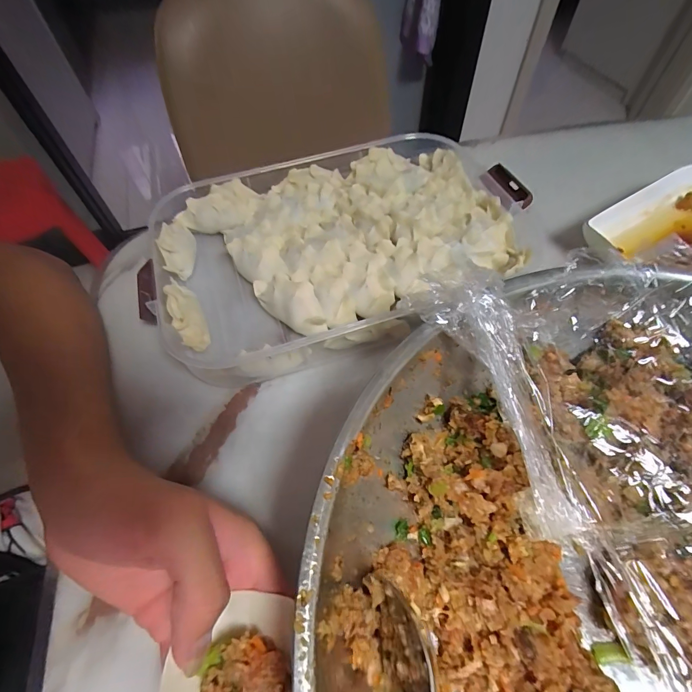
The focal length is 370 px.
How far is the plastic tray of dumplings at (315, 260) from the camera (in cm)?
33.6
